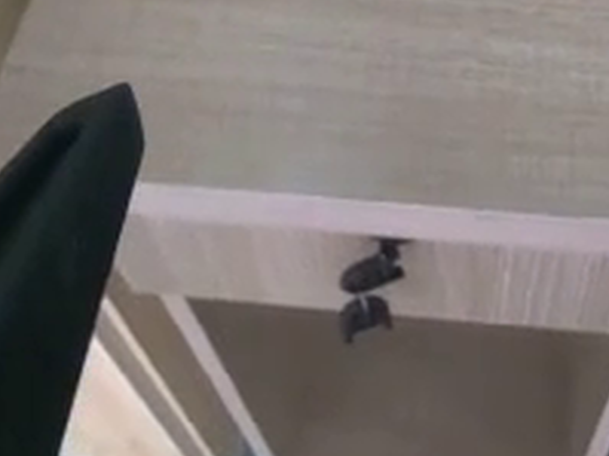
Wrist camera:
Next: depth of pixel (283, 423) minus depth of pixel (325, 188). Use inches. Answer in a sentence. -> That's about 19.9 in.
Quick check: how far is pixel (166, 145) from the drawer lock at pixel (368, 280) in inches? Tell me briefly. -> Approximately 4.0 in.
Estimate the distance between the camera and the drawer lock at pixel (368, 280). Use inches. Tell me briefly. -> Around 17.4 in.
Tell which is farther away: pixel (44, 10) or pixel (537, 341). Answer in a sentence. -> It's pixel (537, 341).
Depth reading at pixel (243, 99) in inches? Tell me briefly. -> About 17.0 in from the camera.
Along the viewing direction, how far away is pixel (166, 145) in inches? Tell me briefly. -> Around 16.7 in.
Give me the range from the camera to pixel (78, 56). Use inches. Answer in a sentence. -> Pixel (78, 56) sits about 17.8 in away.
